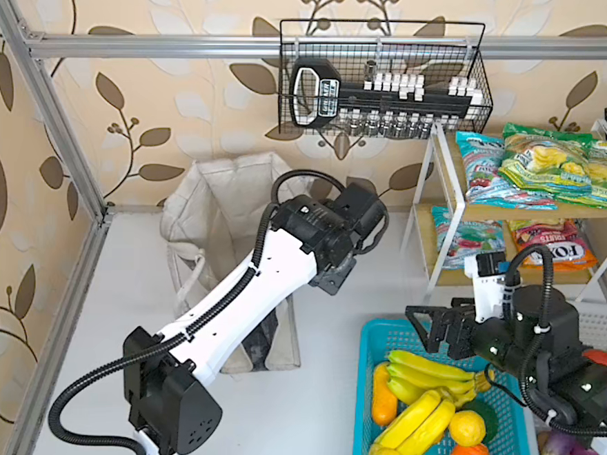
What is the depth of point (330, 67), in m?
0.819
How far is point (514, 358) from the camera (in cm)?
62.2
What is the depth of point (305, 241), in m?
0.552
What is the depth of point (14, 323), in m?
0.942
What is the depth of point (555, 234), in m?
0.928
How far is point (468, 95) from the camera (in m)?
0.844
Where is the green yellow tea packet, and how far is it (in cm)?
(536, 159), 75.7 cm
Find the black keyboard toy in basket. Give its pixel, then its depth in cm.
(387, 100), 84.5 cm
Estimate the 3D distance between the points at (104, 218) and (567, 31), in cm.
107.6
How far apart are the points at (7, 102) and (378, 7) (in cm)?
68.8
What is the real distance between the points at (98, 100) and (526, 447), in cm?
101.0
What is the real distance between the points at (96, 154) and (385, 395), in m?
0.819
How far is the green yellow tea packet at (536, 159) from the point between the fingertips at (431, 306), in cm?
26.8
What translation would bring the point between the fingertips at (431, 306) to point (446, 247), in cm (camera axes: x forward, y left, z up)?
4.0, -3.4, 9.1
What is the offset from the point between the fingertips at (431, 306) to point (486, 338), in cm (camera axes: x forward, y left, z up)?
-11.2, -4.4, -3.2
